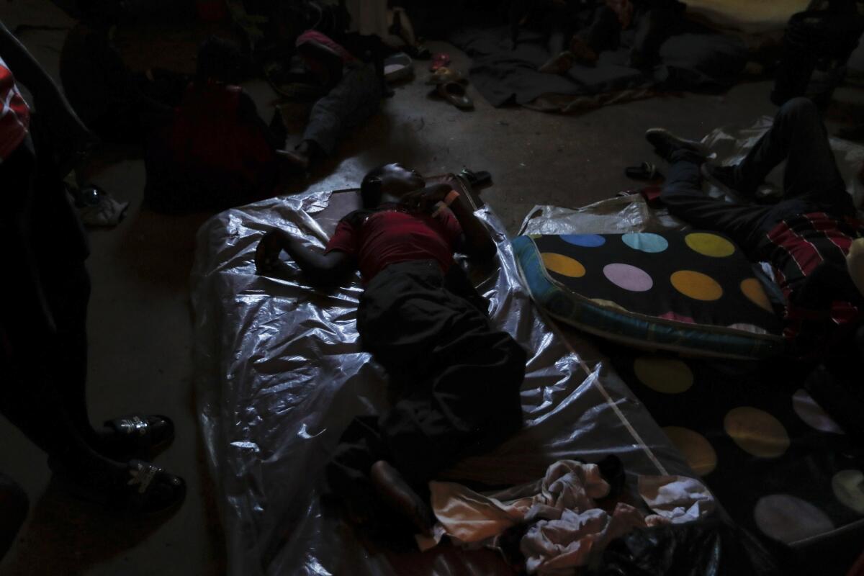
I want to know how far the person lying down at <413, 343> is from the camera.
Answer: 2.15 m
